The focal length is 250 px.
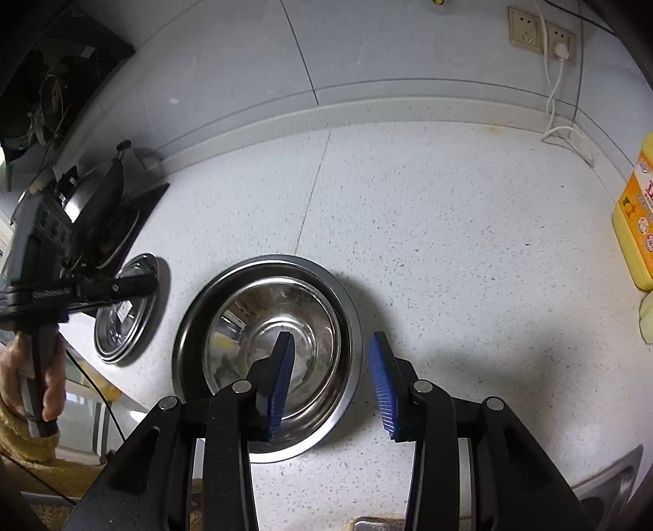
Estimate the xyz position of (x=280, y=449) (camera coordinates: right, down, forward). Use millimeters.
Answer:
(-30, 113, 133)

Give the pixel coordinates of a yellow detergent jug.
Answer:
[636, 221]

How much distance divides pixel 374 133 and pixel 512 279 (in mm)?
349

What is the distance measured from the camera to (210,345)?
8.35 inches

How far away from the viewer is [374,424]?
182mm

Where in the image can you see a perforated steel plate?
[123,322]

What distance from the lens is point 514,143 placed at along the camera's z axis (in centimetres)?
32.2

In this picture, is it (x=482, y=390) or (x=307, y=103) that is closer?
(x=482, y=390)

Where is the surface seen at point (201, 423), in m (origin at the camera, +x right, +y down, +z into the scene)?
(-0.042, 0.050, 0.066)

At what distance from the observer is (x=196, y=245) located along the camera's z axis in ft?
1.195

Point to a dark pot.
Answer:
(98, 205)

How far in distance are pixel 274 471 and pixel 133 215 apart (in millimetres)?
652

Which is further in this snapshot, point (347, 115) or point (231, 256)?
point (347, 115)

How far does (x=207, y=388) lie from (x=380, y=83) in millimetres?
515

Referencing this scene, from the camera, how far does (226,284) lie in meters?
0.221

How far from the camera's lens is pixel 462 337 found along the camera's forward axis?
201 mm

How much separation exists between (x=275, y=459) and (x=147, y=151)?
31.50 inches

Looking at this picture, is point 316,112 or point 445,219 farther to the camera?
point 316,112

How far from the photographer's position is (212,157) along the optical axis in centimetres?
53.4

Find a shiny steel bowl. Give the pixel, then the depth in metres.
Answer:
(261, 327), 0.230 metres

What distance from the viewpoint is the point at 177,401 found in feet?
0.226

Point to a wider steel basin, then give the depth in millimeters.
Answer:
(187, 340), 203 millimeters
